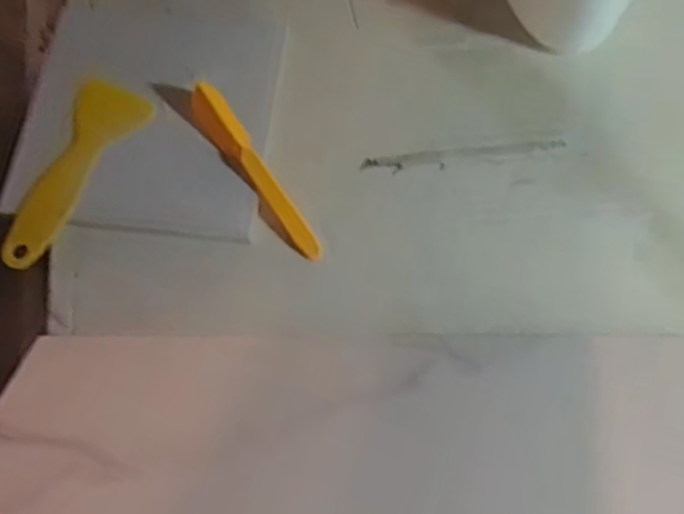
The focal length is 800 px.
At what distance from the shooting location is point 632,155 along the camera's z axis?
1.560 feet

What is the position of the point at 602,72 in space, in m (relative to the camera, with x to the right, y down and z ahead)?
(0.160, -0.114, 0.495)

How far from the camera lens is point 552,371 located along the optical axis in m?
0.41

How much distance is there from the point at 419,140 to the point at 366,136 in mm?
32

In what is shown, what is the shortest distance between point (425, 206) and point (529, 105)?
96 mm

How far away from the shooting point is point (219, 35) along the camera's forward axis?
0.51 m

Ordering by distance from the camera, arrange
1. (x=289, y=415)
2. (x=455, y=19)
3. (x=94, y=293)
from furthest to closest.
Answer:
(x=455, y=19) > (x=94, y=293) > (x=289, y=415)

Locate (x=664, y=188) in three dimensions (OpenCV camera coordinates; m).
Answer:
(0.186, -0.039, 0.467)

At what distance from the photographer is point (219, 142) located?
0.48 meters

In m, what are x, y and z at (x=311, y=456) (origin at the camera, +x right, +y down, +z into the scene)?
(-0.014, 0.093, 0.373)

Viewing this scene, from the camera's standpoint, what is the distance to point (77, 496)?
339mm

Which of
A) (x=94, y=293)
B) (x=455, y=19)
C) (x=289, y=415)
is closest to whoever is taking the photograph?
(x=289, y=415)

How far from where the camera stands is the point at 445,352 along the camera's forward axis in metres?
0.42

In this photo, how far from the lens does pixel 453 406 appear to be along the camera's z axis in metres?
0.39

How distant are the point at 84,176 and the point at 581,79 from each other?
1.009 ft

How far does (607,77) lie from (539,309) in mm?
159

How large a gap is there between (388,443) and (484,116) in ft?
0.72

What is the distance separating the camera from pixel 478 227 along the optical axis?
0.46 metres

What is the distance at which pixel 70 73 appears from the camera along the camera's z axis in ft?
1.60

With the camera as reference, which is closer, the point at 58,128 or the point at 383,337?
the point at 383,337

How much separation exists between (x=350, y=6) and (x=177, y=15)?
4.56 inches

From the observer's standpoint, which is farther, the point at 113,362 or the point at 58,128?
the point at 58,128

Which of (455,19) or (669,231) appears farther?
(455,19)
